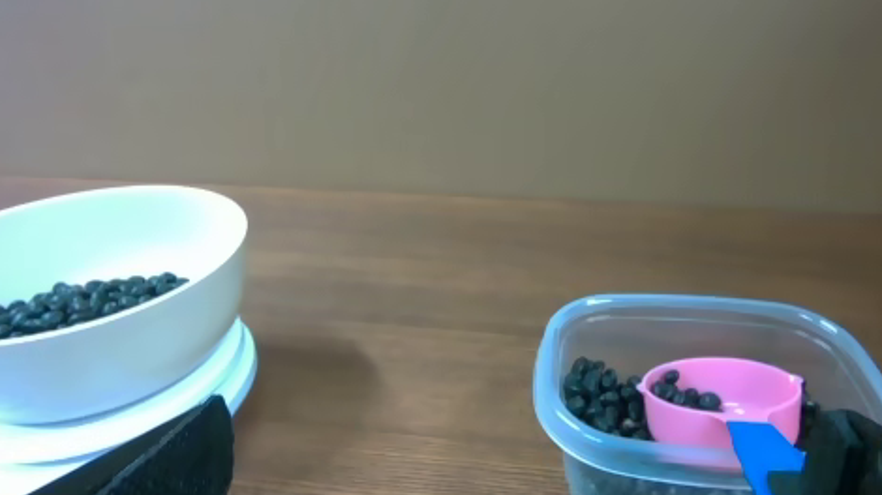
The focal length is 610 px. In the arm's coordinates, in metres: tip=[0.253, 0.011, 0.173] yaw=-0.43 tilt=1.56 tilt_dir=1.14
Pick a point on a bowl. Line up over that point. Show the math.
Bowl: at (57, 375)
Where the gripper would land: below the image
Offset right in the image ≈ -0.202 m
Offset up in the image ≈ 0.134 m
Image right, in the arm's axes = (cos(yaw), sin(yaw)) = (cos(-0.43), sin(-0.43)) = (0.909, -0.417)
Image up, in the arm's axes = (-sin(yaw), cos(yaw)) = (0.417, 0.909)
Move = offset right × image right + offset up × image up = -0.202 × (0.909, -0.417) + 0.134 × (0.417, 0.909) = (-0.128, 0.206) m
New position = tip + move = (0.253, 0.011) + (-0.128, 0.206) = (0.125, 0.217) m
Distance to move = √((-0.128)² + 0.206²) = 0.243 m
Already lined up (within 0.02 m)? 0.243 ≥ 0.02, so no
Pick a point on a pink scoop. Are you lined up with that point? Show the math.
Pink scoop: at (757, 390)
Where the gripper would land: below the image
Offset right in the image ≈ 0.121 m
Offset up in the image ≈ 0.174 m
Image right, in the arm's axes = (cos(yaw), sin(yaw)) = (cos(-0.43), sin(-0.43)) = (0.909, -0.417)
Image up, in the arm's axes = (-sin(yaw), cos(yaw)) = (0.417, 0.909)
Move = offset right × image right + offset up × image up = 0.121 × (0.909, -0.417) + 0.174 × (0.417, 0.909) = (0.183, 0.108) m
New position = tip + move = (0.253, 0.011) + (0.183, 0.108) = (0.436, 0.119) m
Distance to move = √(0.183² + 0.108²) = 0.212 m
Lined up (within 0.02 m)? 0.212 ≥ 0.02, so no
